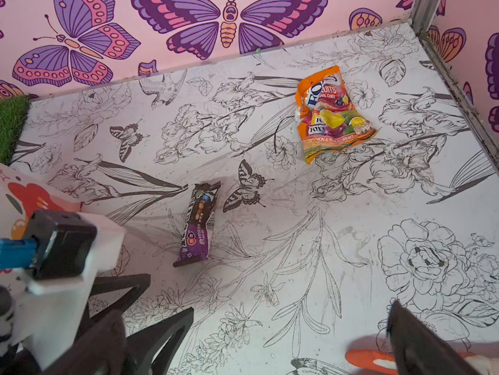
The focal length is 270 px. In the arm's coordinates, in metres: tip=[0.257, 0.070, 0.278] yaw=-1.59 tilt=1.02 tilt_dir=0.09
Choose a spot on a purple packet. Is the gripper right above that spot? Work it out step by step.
Purple packet: at (195, 244)
Going straight down, the gripper lands at: (298, 343)
Error right in the picture: about -0.130 m
Error up in the picture: about 0.109 m
Picture right, in the arm's axes = (cos(yaw), sin(yaw)) = (cos(-1.59), sin(-1.59)) = (-0.019, -1.000)
Picture up, in the arm's axes = (-sin(yaw), cos(yaw)) = (1.000, -0.019)
Move = error right * picture right + error up * picture up = -0.130 * (-0.019, -1.000) + 0.109 * (1.000, -0.019) = (0.111, 0.128) m
New position = tip + move = (0.257, 0.070) + (0.111, 0.128) = (0.368, 0.198) m
Length of the move = sqrt(0.111^2 + 0.128^2) = 0.169 m
Lined up (within 0.02 m)? 0.169 >= 0.02, so no
